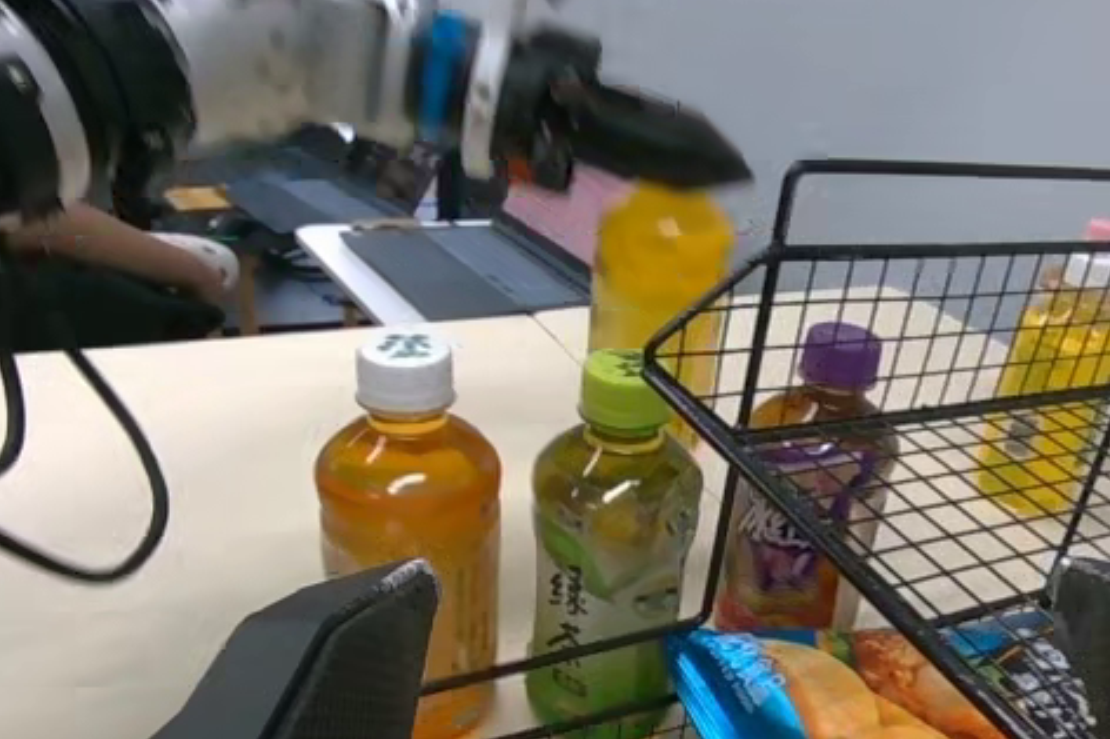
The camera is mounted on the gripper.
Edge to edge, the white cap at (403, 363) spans 2.8 centimetres.
